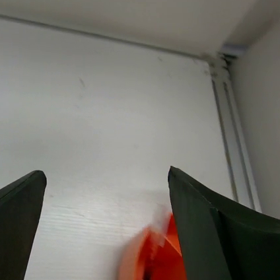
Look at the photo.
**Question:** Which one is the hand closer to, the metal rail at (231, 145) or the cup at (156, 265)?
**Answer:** the cup

